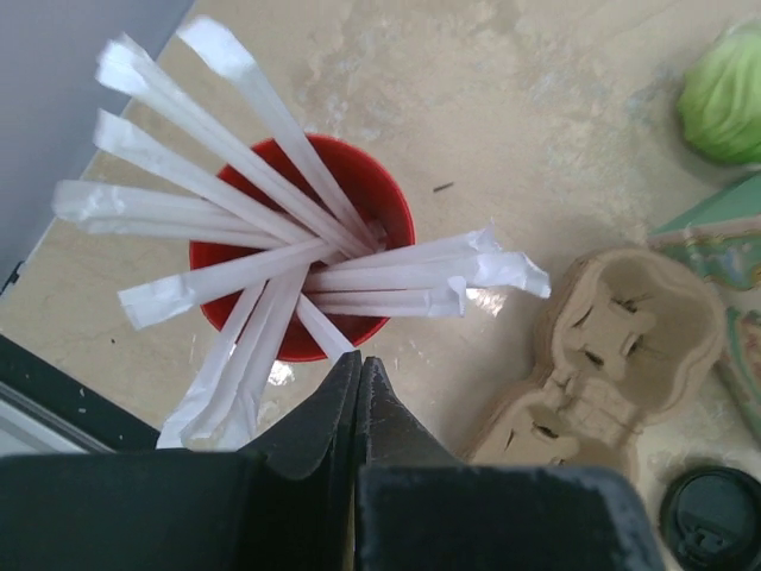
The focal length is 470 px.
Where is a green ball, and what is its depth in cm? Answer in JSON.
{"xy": [719, 101], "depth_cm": 31.4}
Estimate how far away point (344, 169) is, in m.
0.248
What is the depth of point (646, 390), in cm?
31.5
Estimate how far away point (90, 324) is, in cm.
36.1
